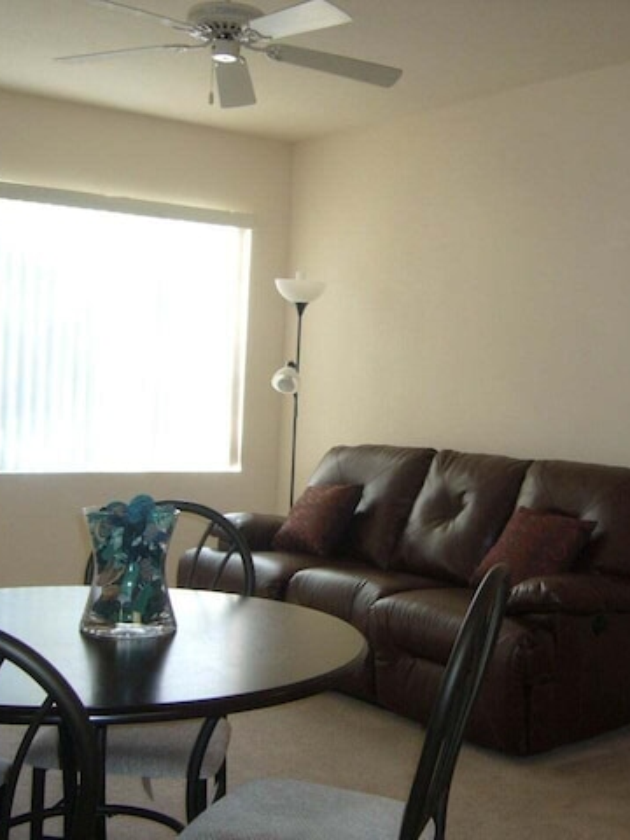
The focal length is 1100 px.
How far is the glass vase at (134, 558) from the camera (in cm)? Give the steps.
Endpoints: (135, 495), (132, 639)
Actual size: about 27.8 cm
Size in pixels = sqrt((135 - 132)^2 + (639 - 495)^2) = 144 px
Depth = focal length * actual size / size in pixels = 1100 * 27.8 / 144 = 212.4 cm
